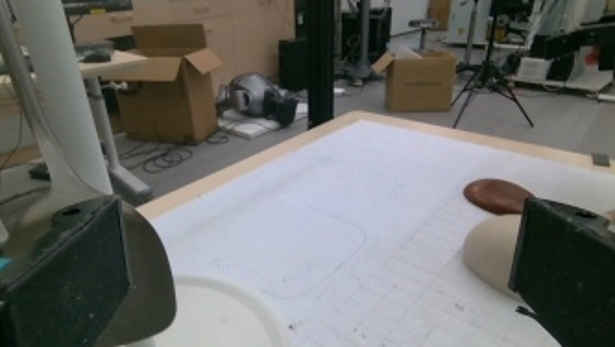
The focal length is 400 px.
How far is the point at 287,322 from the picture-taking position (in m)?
0.333

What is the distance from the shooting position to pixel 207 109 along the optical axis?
2490 millimetres

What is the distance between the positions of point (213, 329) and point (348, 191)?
281mm

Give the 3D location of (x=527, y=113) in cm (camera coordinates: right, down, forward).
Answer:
(149.5, -40.7, 285.7)

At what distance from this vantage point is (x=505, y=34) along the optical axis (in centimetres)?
445.3

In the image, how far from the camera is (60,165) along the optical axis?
16.6 cm

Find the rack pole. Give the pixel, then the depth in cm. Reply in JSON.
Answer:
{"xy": [60, 71], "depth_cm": 17.5}

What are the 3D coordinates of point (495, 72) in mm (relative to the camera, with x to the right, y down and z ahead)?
(1484, -794, 3307)

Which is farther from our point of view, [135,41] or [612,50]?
[135,41]

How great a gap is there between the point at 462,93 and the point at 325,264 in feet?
10.384

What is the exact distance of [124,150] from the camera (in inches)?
92.84

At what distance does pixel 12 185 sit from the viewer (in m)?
1.945

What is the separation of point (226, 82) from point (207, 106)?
2.725 feet

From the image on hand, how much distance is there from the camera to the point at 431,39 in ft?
17.237

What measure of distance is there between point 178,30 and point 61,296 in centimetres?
264.1

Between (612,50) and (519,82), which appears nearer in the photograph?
(612,50)

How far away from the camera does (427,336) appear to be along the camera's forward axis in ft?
1.049

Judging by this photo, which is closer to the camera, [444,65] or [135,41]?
[135,41]
